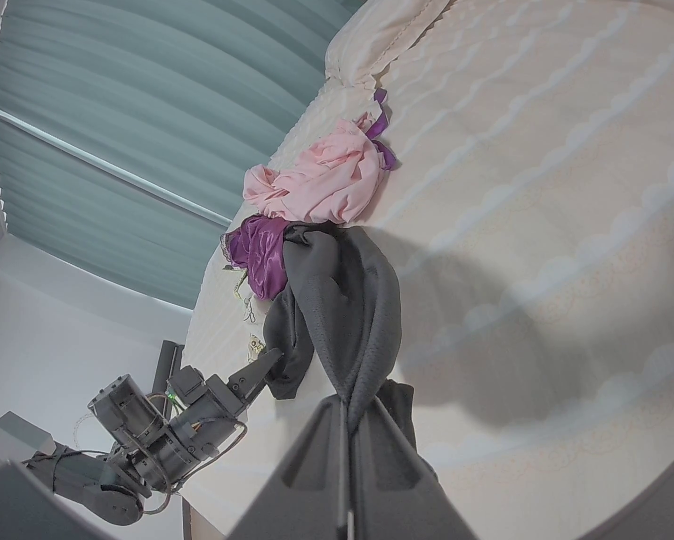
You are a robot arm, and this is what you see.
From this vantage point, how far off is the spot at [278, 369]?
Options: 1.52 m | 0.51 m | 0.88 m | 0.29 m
0.29 m
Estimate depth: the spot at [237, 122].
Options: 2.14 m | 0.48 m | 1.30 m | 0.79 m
1.30 m
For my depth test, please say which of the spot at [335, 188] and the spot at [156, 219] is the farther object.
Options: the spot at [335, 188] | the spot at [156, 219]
the spot at [156, 219]
